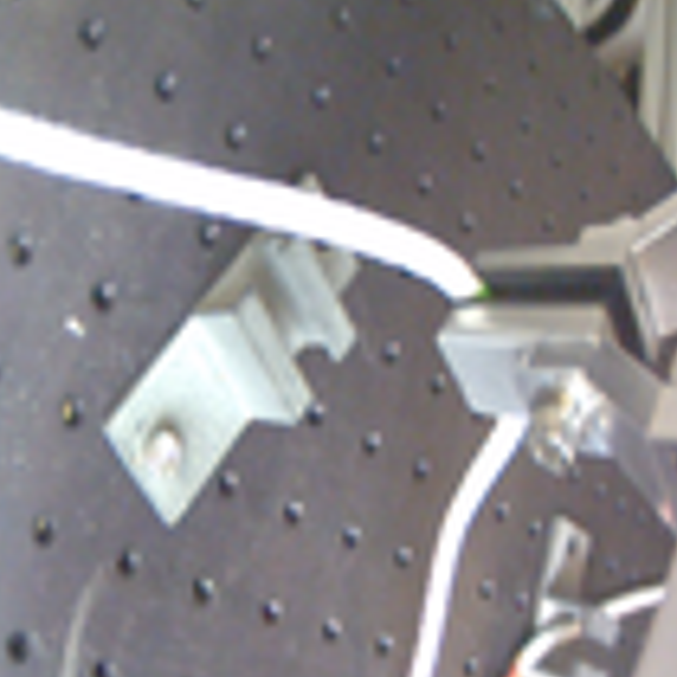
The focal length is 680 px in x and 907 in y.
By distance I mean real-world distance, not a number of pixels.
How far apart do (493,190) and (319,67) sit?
0.294 feet

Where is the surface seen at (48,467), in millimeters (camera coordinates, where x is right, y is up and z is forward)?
(-75, -25, 164)

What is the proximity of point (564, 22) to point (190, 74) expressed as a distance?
0.205 metres

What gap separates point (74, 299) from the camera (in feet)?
0.556

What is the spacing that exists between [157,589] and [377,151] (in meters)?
0.134

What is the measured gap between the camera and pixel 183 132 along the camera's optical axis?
190 millimetres

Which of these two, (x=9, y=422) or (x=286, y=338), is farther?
(x=286, y=338)

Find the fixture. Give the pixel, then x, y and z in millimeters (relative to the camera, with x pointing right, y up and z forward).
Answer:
[228, 377], at (-32, -8, 194)

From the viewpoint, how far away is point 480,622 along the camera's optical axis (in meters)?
0.262

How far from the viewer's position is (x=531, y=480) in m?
0.283

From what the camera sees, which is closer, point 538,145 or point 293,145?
point 293,145

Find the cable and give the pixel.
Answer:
(119,170)

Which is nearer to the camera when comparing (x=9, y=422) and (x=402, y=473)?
(x=9, y=422)

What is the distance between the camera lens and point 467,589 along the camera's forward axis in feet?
0.846

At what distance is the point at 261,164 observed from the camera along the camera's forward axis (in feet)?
0.674

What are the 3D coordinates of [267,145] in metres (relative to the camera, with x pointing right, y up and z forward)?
(-0.022, 0.045, 0.207)

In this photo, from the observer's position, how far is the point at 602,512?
0.319 m

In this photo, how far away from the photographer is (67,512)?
167 mm
